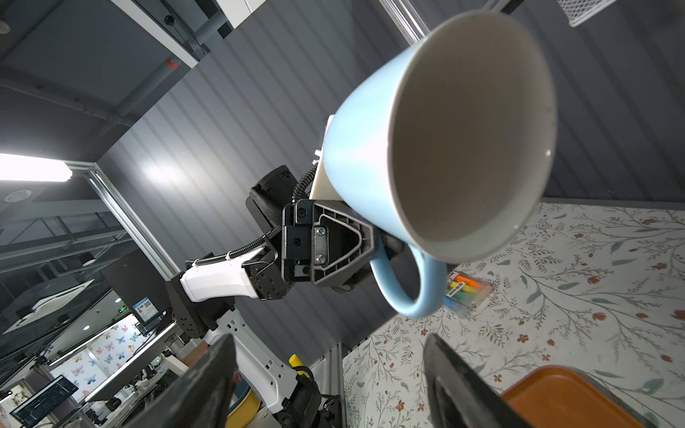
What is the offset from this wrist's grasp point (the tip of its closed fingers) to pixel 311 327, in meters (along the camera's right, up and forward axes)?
(-0.059, -0.320, 0.703)

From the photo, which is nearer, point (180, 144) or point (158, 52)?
point (180, 144)

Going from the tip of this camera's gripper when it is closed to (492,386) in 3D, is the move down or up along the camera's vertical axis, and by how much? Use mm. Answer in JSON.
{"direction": "down", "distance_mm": 215}

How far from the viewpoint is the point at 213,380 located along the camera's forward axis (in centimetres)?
7.1

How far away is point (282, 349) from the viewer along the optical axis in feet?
2.636

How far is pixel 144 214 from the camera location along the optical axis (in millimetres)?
768

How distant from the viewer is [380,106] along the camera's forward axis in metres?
0.083

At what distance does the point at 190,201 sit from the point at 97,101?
2.566 meters

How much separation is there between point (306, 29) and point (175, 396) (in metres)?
0.853

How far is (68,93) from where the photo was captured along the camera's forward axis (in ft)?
7.087

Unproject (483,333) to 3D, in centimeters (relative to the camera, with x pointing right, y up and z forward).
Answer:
(29.9, -22.8, 46.5)

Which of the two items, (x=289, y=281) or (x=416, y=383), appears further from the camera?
(x=416, y=383)

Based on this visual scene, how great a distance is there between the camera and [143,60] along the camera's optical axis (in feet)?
7.488

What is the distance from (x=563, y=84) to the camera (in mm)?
481

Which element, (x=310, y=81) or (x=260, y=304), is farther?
(x=260, y=304)

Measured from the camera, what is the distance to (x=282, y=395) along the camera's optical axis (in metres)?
0.448

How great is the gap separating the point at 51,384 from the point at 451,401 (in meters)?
3.773

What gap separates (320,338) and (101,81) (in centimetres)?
295.0

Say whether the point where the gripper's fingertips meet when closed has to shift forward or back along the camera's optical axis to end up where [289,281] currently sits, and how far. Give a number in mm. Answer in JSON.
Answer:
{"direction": "forward", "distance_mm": 112}

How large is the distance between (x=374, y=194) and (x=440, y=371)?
0.062 m

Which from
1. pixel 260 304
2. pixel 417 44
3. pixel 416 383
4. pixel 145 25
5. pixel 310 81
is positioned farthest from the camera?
pixel 145 25

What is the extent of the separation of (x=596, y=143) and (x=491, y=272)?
327 millimetres

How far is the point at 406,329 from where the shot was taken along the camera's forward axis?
0.623 metres

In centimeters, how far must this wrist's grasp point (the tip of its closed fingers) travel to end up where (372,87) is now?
9.7

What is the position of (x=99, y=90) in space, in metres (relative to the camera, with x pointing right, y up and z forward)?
(-2.179, 1.049, 2.260)

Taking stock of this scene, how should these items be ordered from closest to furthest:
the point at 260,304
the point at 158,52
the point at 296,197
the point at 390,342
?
the point at 296,197, the point at 390,342, the point at 260,304, the point at 158,52

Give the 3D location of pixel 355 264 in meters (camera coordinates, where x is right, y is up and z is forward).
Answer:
(0.017, -0.035, 0.158)
